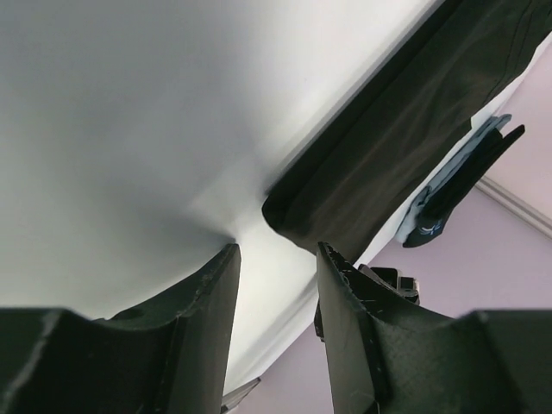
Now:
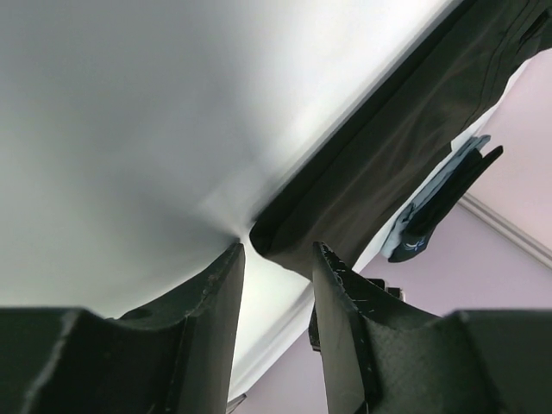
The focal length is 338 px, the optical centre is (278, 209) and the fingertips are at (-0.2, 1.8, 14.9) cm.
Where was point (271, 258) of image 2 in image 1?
[283, 233]
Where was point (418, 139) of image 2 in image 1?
[438, 112]
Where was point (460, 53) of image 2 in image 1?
[483, 16]
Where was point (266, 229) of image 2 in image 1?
[279, 204]
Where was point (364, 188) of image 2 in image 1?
[380, 162]
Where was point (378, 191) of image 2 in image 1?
[394, 167]
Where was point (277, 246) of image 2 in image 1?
[290, 220]
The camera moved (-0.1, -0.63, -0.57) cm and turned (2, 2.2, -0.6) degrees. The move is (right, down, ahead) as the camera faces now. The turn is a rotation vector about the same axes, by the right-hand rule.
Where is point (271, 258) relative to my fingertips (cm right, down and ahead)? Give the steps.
In image 1: (283, 233)
Lens distortion: small
With the camera's turn undone = (283, 233) rotated by (-2, -2.2, 0.6) degrees = (270, 245)
Parallax in y = 245 - 258 = -13 px
Pixels from centre = 245 - 209 = 36 px
Depth = (focal length * move down - pixels from centre * move ahead) / parallax = (338 * (-0.63) - 36 * (-0.57)) / (-13) = (-212.94 - (-20.52)) / (-13) = -192.42 / (-13) = 14.8 cm
Right of the camera = (x - centre x) * depth / focal length = (271 - 278) * 14.8 / 338 = -0.3 cm
Down from the camera = (y - centre y) * depth / focal length = (258 - 209) * 14.8 / 338 = 2.1 cm
From the fingertips = (right, down, depth) - fingertips = (-0.3, 2.1, 14.8) - (-0.2, 1.8, 14.9) = (-0.1, 0.3, -0.1) cm
Would closing now pinch that exact spot? yes
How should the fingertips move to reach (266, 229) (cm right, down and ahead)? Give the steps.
In image 1: (279, 204)
Lens distortion: small
With the camera's turn undone = (279, 204) rotated by (-2, -2.2, 0.6) degrees = (266, 216)
Parallax in y = 216 - 229 = -13 px
Pixels from centre = 216 - 209 = 7 px
Depth = (focal length * move down - pixels from centre * move ahead) / parallax = (338 * (-0.63) - 7 * (-0.57)) / (-13) = (-212.94 - (-3.99)) / (-13) = -208.95 / (-13) = 16.1 cm
Right of the camera = (x - centre x) * depth / focal length = (266 - 278) * 16.1 / 338 = -0.6 cm
Down from the camera = (y - centre y) * depth / focal length = (229 - 209) * 16.1 / 338 = 1.0 cm
From the fingertips = (right, down, depth) - fingertips = (-0.6, 1.0, 16.1) - (-0.2, 1.8, 14.9) = (-0.4, -0.8, 1.2) cm
Would closing now pinch that exact spot? maybe
